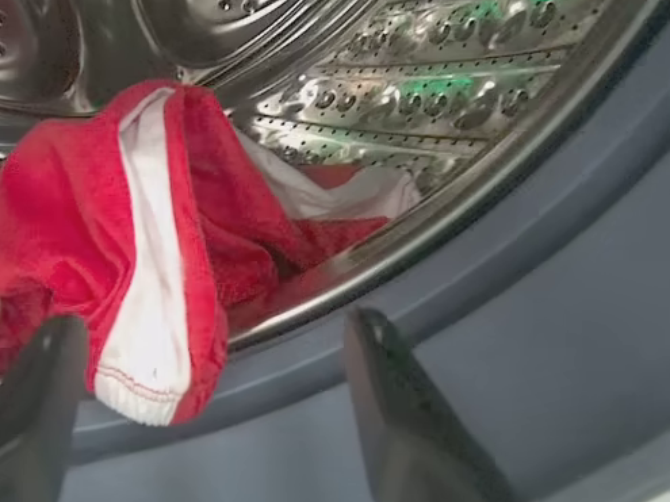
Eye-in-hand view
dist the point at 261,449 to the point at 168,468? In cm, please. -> They're about 2.7 cm apart.
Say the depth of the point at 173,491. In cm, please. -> The point at 173,491 sits about 17.3 cm away.
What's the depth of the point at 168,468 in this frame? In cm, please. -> About 17.7 cm.
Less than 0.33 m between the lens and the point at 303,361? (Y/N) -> Y
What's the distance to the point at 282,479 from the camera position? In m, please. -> Around 0.170 m.
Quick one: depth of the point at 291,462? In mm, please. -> Somewhere near 172 mm.
